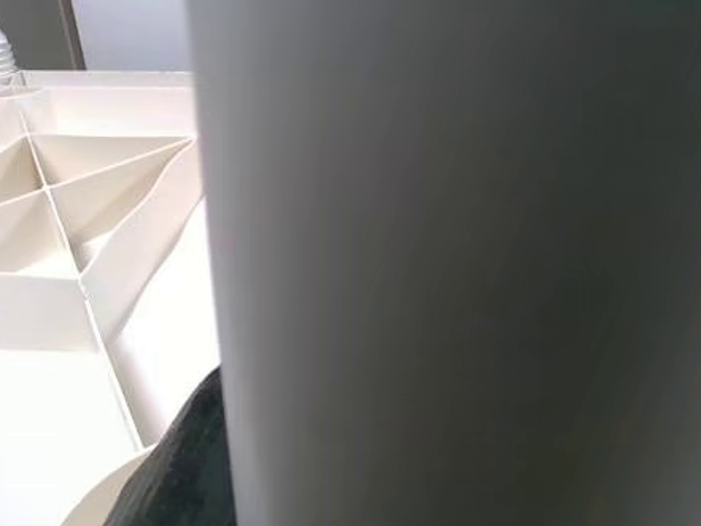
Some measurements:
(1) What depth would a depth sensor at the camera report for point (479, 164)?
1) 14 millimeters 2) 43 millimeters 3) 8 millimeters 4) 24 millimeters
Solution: 2) 43 millimeters
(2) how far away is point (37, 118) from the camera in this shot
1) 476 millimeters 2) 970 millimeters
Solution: 1) 476 millimeters
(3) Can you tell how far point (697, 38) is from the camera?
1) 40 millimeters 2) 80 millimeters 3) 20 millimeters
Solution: 1) 40 millimeters
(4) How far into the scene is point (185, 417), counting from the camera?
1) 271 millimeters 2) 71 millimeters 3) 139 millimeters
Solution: 2) 71 millimeters
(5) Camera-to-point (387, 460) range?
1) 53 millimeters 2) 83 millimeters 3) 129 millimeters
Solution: 1) 53 millimeters
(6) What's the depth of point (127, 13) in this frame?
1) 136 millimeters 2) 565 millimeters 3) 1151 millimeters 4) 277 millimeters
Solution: 2) 565 millimeters
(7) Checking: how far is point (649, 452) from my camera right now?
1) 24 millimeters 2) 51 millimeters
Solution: 2) 51 millimeters
